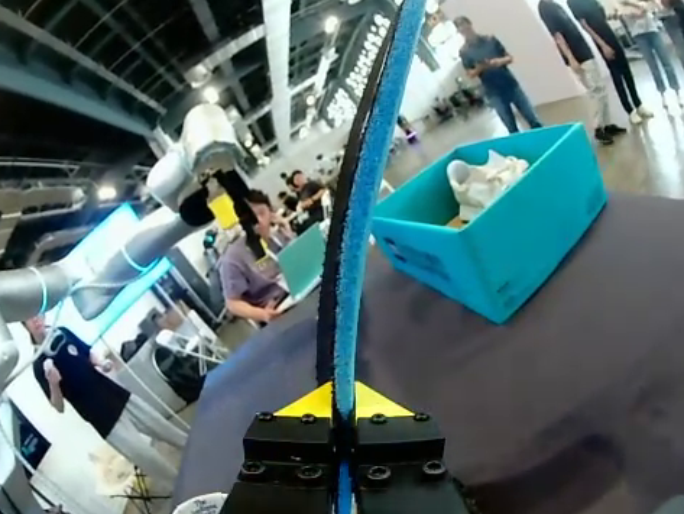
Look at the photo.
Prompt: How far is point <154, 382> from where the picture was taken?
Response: About 267.8 centimetres.

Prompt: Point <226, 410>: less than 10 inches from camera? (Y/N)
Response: N.

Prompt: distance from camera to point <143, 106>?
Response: About 486.0 centimetres.

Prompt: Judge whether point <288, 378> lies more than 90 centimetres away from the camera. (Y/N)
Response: N.

